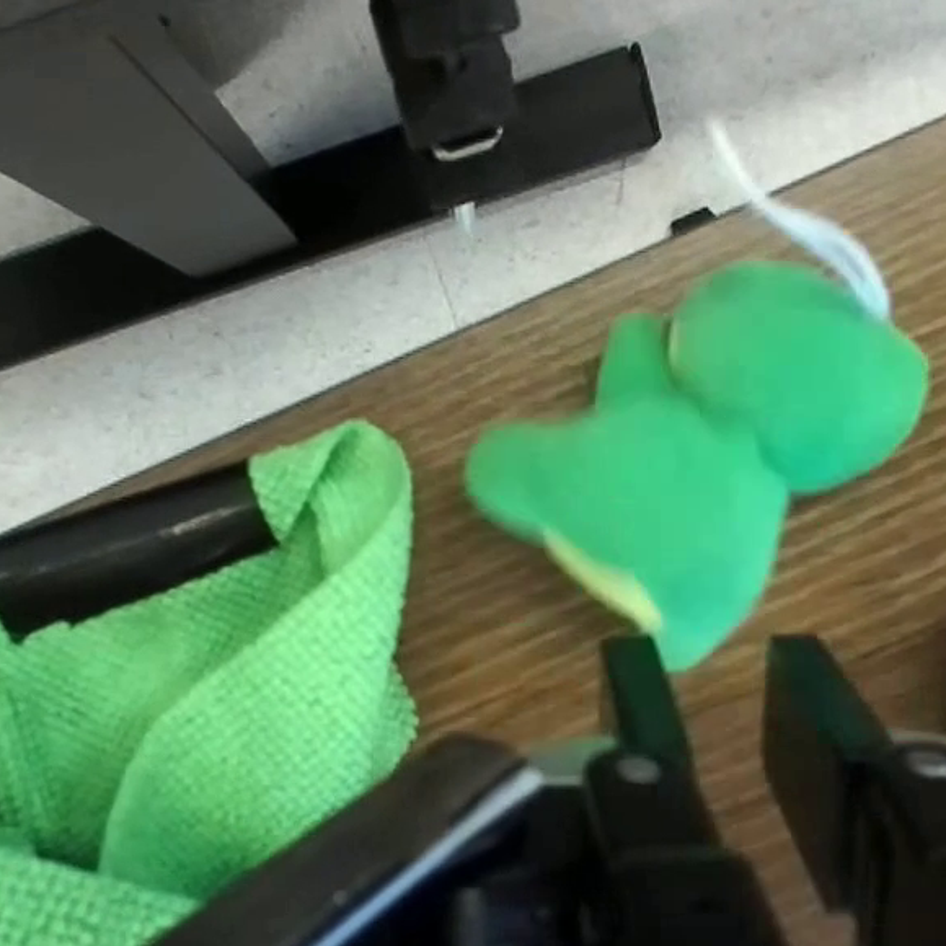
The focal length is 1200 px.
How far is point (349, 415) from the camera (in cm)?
21.7
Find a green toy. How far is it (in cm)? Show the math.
Pixel: (765, 389)
Edge pixels: (567, 574), (873, 268)
Apparent size = sqrt((873 - 567)^2 + (574 - 268)^2) = 433 px
Actual size ≈ 7.6 cm
Distance from the camera = focal length * actual size / apparent size = 1200 * 7.6 / 433 = 21.1 cm
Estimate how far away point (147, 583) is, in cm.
20.7
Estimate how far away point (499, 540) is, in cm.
21.6
